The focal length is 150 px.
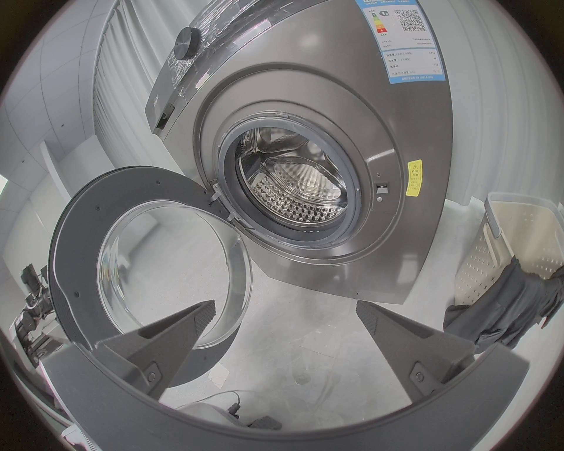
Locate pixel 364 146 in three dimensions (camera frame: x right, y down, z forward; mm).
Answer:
(106, -101, 168)

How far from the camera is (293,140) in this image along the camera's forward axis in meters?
0.500

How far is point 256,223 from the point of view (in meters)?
0.424

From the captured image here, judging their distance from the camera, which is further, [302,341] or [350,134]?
[302,341]

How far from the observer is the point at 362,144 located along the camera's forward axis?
0.167 meters

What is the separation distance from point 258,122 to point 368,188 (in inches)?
7.61

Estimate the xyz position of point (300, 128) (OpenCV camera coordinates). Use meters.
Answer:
(0.026, -0.133, 0.188)

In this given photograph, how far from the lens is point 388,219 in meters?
0.221

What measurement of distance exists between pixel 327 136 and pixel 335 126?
1.6 centimetres

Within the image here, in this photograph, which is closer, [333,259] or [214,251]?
[333,259]

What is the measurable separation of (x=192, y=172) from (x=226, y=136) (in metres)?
0.191

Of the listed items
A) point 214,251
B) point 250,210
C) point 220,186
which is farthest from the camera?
point 214,251

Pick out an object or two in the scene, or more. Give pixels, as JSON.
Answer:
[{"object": "dark garment", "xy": [506, 305]}]

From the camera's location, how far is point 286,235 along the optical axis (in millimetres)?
421

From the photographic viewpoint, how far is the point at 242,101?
18.7 cm

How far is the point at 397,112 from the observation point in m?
0.116

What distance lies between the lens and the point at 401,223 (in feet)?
0.686

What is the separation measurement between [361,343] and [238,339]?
48.6 centimetres
